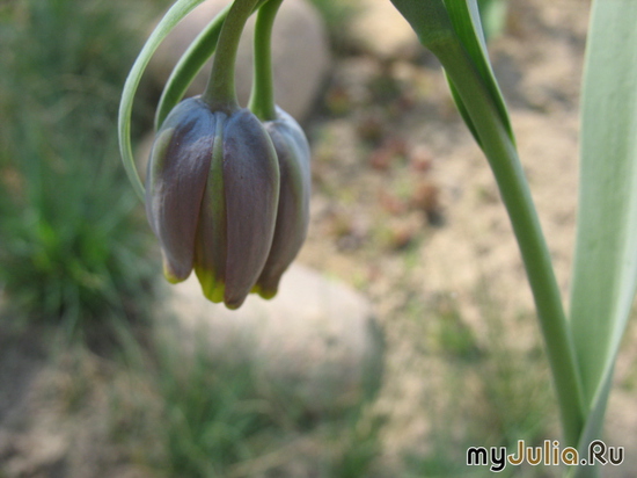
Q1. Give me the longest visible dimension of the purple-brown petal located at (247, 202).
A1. 0.025 meters

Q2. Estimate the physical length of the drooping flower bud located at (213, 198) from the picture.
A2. 0.027 meters

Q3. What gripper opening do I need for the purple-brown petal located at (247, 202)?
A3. 0.007 meters

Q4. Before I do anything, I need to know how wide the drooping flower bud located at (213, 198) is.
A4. 0.017 meters

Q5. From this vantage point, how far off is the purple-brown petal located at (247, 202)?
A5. 0.126 meters

